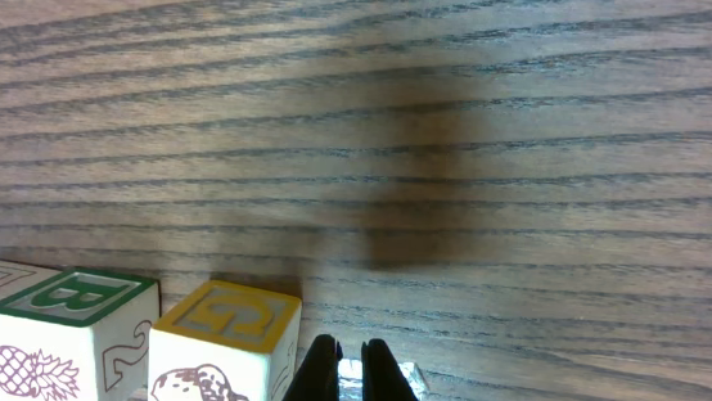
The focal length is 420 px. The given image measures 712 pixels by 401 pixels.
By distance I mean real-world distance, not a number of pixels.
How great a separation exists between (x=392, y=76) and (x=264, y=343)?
0.241ft

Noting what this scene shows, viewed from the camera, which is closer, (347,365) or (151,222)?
(347,365)

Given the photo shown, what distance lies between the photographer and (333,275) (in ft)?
0.39

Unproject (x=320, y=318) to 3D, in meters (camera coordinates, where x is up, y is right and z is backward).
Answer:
(-0.035, -0.010, -0.123)

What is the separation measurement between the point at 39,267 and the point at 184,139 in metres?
0.07

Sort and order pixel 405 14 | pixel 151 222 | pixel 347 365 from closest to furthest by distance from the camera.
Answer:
pixel 347 365 < pixel 405 14 < pixel 151 222

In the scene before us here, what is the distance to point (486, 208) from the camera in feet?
0.36

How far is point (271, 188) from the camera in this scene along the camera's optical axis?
0.12m

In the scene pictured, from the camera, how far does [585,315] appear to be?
11.1 centimetres

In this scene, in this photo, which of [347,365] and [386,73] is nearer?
[347,365]

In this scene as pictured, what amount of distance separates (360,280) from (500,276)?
0.127 feet

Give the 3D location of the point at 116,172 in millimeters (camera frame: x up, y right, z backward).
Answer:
(8, -70, -123)

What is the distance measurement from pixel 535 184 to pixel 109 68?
119 mm

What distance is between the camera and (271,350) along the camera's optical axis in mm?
100

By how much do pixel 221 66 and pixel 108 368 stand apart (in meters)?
0.09

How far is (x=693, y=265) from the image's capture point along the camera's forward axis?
0.10m

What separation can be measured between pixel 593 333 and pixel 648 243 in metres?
0.03

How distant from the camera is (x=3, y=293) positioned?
11.6 cm

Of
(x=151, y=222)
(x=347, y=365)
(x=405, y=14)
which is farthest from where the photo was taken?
(x=151, y=222)

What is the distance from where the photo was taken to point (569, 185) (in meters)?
0.10

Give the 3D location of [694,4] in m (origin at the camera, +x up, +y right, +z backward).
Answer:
(0.044, 0.076, -0.092)

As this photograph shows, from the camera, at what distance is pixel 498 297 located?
0.11 m
